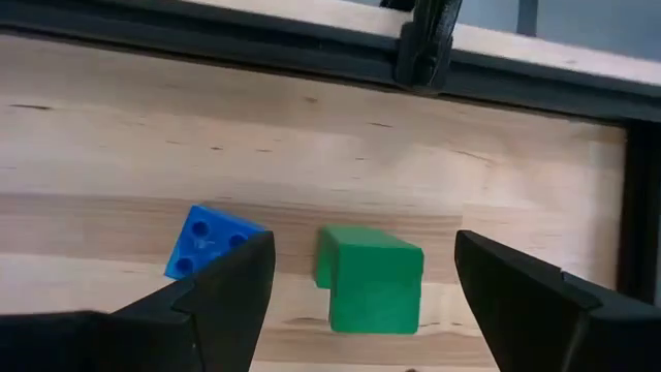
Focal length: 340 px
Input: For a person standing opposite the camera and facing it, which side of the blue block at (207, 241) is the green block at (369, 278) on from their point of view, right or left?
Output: left
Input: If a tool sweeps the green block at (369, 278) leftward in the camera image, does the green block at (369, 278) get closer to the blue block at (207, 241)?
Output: yes
